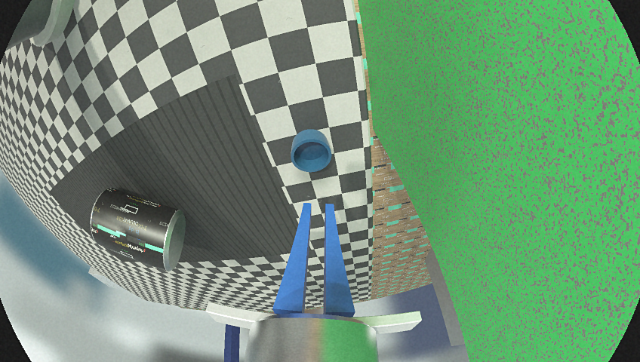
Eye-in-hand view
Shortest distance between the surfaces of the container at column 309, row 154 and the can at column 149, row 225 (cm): 14.2
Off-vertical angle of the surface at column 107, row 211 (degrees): 17
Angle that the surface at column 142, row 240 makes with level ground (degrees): 49
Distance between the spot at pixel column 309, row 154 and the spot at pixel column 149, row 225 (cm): 17.7
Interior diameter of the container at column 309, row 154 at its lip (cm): 2.7
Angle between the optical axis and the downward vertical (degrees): 43
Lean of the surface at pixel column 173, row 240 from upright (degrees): 0
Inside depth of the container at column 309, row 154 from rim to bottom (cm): 1.3
